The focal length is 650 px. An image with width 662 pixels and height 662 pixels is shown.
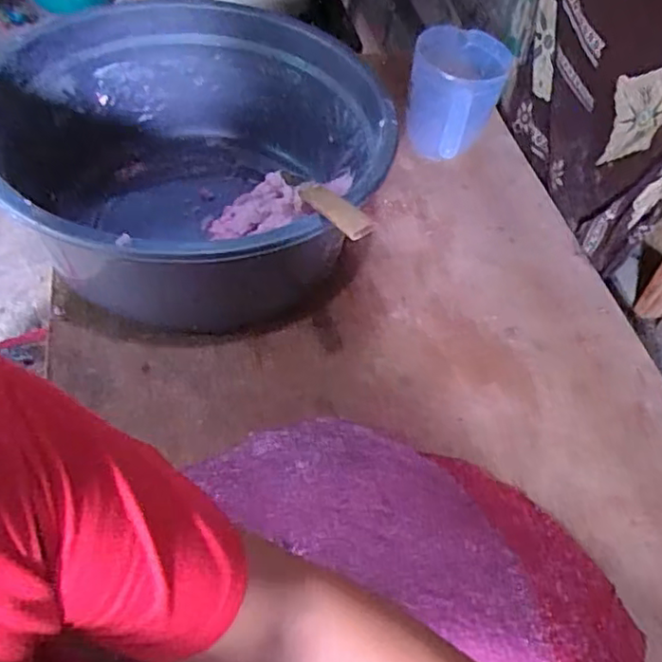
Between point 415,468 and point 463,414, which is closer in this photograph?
point 415,468

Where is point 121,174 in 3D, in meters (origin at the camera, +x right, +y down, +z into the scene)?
(-0.257, -0.193, 0.796)

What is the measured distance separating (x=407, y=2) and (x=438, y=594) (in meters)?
1.50

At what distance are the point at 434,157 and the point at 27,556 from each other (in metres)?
0.76

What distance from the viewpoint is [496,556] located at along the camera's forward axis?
0.56 m

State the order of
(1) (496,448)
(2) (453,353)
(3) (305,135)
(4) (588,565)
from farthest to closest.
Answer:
(3) (305,135)
(2) (453,353)
(1) (496,448)
(4) (588,565)

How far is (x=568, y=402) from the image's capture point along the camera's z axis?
2.195 feet

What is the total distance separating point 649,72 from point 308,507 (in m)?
0.59

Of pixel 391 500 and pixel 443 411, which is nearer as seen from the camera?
pixel 391 500

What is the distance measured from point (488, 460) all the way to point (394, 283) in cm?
22.8

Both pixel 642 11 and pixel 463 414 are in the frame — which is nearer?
pixel 463 414

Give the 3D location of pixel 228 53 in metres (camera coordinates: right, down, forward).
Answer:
(-0.127, -0.342, 0.792)

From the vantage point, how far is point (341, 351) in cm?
70.2

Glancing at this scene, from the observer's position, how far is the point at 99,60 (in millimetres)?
736

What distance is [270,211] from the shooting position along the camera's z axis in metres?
0.69

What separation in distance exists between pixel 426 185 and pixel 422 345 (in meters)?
0.28

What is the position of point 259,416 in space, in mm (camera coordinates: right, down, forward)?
(-70, 84, 641)

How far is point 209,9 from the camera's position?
75.3 cm

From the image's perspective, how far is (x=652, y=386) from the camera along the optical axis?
70.9 cm

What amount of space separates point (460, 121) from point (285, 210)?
30.0 cm

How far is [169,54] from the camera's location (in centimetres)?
78.2

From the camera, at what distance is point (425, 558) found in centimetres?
54.9

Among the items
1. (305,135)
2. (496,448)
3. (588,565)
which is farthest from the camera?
(305,135)
